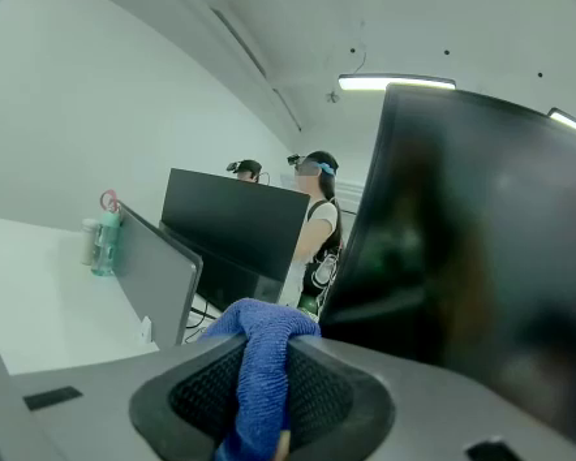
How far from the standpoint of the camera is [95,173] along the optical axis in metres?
1.070

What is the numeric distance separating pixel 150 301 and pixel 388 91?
0.552m

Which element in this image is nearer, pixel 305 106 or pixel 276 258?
pixel 276 258

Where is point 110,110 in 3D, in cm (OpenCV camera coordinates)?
(-133.4, -96.2, 103.0)

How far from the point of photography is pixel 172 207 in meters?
0.684

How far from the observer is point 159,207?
1.609 meters

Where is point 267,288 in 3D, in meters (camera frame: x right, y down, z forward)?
(-0.049, 0.146, 0.480)

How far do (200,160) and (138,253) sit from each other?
171.3 cm

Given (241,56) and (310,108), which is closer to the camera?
(241,56)

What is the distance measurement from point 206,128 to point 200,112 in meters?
0.177

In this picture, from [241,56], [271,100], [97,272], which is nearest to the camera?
[97,272]

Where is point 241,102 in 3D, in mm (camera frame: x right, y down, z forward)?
(-552, -1644, 2223)

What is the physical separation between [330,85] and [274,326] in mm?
3289

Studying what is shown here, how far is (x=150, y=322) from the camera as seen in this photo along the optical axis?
14.76 inches

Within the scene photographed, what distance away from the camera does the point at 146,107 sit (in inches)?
50.25

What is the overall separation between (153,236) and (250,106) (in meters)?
2.662

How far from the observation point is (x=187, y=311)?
333 mm

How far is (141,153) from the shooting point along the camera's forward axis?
1.350m

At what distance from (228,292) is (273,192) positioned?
0.995 feet

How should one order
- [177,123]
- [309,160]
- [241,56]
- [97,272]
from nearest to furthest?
[97,272]
[309,160]
[177,123]
[241,56]

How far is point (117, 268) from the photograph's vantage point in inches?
21.47

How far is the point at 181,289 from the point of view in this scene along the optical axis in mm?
331

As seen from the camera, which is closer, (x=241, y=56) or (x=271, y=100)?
(x=241, y=56)
